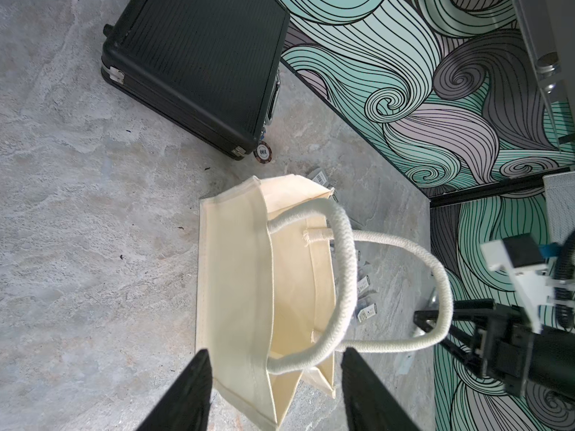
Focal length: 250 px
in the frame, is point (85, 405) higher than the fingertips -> No.
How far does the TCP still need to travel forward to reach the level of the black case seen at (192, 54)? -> 0.334m.
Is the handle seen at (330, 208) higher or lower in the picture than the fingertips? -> In the picture, the handle seen at (330, 208) appears higher than the fingertips.
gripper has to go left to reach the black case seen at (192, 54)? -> Yes
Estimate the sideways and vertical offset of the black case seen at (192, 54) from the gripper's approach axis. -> Move 0.116m left and 0.122m up.
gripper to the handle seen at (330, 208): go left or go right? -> Right, I think.
